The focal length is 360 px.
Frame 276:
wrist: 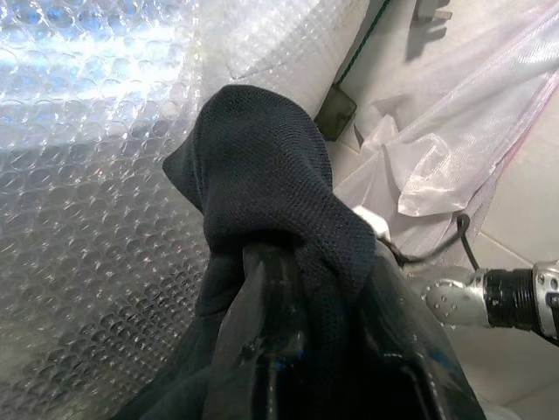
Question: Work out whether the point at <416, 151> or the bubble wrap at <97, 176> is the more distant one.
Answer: The point at <416, 151>.

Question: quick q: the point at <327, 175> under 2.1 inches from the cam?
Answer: No.

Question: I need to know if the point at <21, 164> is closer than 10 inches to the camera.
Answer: Yes.

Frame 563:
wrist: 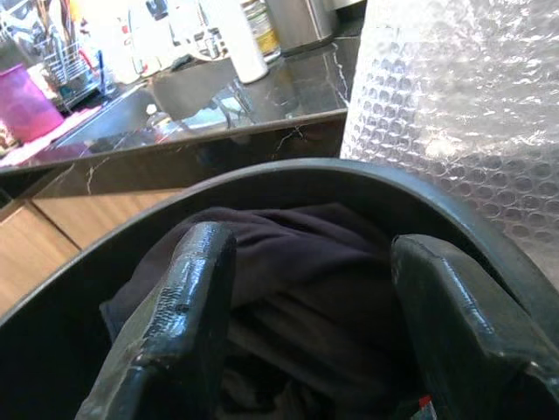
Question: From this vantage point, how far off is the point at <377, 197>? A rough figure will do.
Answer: About 7 inches.

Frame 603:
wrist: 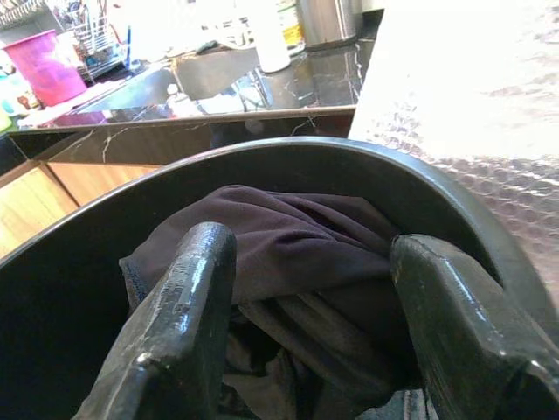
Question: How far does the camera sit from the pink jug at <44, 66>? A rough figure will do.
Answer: About 44 inches.

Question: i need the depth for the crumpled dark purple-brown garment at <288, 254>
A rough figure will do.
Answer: About 6 inches.

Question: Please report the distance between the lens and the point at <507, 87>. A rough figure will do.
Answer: About 7 inches.

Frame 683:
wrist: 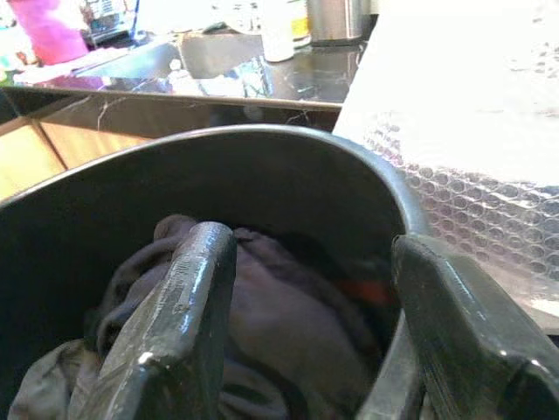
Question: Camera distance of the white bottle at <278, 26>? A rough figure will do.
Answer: About 26 inches.

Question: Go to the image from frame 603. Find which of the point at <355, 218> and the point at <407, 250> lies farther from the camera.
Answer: The point at <355, 218>.

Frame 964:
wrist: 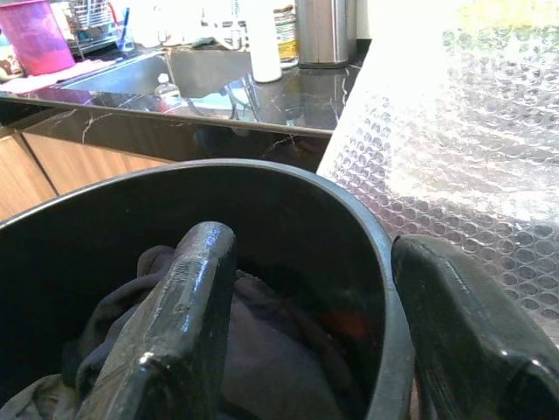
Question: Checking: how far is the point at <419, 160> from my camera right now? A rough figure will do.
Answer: About 9 inches.

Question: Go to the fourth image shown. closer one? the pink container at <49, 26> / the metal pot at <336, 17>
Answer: The metal pot.

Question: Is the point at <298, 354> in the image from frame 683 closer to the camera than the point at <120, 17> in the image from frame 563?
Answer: Yes.

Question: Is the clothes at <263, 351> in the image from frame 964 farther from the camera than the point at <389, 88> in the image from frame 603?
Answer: No.

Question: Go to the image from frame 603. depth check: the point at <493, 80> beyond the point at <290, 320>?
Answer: Yes.

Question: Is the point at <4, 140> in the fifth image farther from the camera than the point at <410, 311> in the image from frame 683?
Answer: Yes.

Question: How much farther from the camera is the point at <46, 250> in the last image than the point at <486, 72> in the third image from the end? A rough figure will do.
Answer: 4 inches.

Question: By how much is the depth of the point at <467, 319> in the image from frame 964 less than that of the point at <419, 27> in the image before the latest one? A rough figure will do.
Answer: 6 inches.

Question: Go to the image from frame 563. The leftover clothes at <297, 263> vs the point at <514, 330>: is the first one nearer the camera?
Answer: No.

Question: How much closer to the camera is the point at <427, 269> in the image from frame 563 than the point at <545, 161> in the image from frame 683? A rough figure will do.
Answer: 4 inches.

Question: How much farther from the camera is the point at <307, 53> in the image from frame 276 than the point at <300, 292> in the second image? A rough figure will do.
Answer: 6 inches.

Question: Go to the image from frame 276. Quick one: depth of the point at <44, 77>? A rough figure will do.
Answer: About 5 inches.

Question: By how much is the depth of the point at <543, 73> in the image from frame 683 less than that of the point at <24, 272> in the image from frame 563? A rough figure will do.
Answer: 33 inches.

